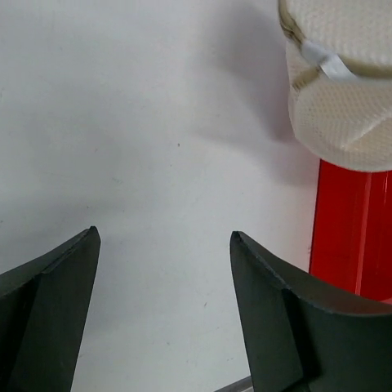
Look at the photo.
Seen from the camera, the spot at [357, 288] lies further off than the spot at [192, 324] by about 8.0 cm.
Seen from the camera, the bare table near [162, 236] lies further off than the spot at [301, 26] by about 10.4 cm.
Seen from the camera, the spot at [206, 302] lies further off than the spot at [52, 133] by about 12.1 cm.
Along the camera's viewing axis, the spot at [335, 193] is 46.9 cm out.
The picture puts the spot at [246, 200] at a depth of 39.1 cm.
